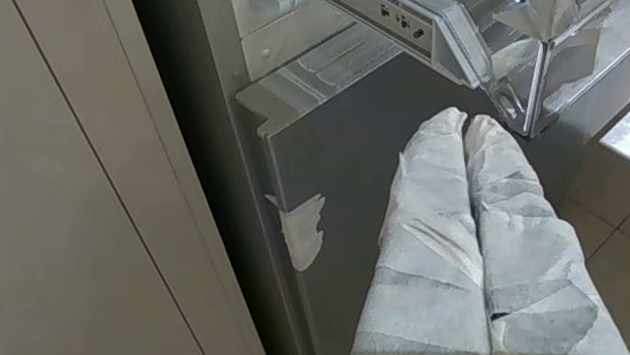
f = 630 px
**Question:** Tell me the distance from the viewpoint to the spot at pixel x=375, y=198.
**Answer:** 64.4 centimetres.

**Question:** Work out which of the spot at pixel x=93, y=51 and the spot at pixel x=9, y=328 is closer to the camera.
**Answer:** The spot at pixel x=93, y=51.

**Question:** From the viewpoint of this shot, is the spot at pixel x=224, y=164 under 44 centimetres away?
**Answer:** No.

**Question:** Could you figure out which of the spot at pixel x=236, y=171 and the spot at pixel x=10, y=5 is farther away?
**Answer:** The spot at pixel x=236, y=171.

